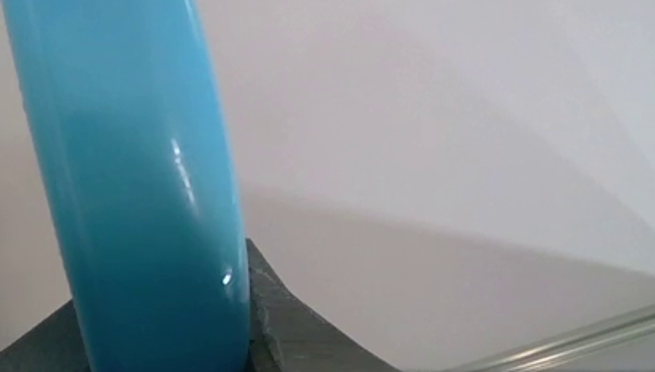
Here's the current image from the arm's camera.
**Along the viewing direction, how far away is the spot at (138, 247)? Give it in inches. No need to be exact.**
About 3 inches.

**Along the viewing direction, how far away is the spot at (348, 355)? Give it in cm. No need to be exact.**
About 9 centimetres.

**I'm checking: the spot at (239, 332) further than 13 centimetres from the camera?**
No.

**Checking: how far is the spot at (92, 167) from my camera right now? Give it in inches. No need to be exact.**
About 3 inches.

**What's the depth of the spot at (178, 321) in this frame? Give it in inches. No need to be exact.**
About 3 inches.

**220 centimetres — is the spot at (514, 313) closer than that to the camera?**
Yes.

